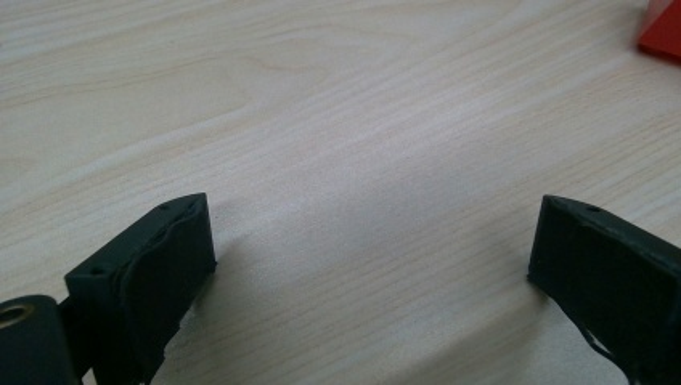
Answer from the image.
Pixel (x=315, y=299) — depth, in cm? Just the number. 9.6
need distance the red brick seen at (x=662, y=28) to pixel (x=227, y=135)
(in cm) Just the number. 16.2
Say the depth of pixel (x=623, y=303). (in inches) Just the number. 2.4
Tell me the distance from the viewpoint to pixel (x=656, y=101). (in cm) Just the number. 12.4
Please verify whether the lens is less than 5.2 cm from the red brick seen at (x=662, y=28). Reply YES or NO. NO.
